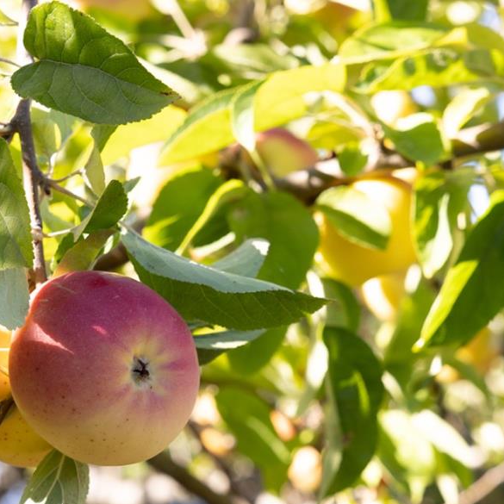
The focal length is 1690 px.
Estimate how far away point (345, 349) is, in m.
0.80
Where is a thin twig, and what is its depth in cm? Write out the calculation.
Pixel: (34, 190)
Endpoints: (23, 98), (40, 282)
Size in the image = √((40 - 23)² + (282 - 98)²) = 185 px
Actual size ≈ 6.5 cm
Distance from the camera = focal length · actual size / size in the image = 1690 · 6.5 / 185 = 59.4 cm
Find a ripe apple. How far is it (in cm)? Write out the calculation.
Pixel: (104, 368)
Endpoints: (46, 283), (158, 452)
Size in the image = √((158 - 46)² + (452 - 283)²) = 203 px
Actual size ≈ 7.0 cm
Distance from the camera = focal length · actual size / size in the image = 1690 · 7.0 / 203 = 58.3 cm
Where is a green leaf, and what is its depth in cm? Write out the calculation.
Pixel: (214, 289)
Endpoints: (122, 242), (314, 312)
Size in the image = √((314 - 122)² + (312 - 242)²) = 204 px
Actual size ≈ 7.0 cm
Distance from the camera = focal length · actual size / size in the image = 1690 · 7.0 / 204 = 58.0 cm
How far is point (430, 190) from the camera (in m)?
0.75
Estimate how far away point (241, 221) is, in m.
0.75
